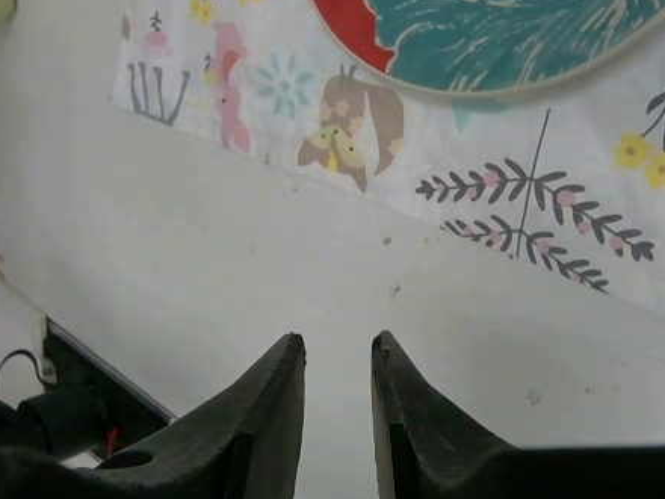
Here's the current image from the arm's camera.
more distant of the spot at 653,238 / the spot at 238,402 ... spot at 653,238
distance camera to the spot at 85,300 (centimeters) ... 54.1
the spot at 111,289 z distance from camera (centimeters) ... 51.1
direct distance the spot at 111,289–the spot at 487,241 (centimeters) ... 35.0
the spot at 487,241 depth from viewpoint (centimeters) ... 28.0
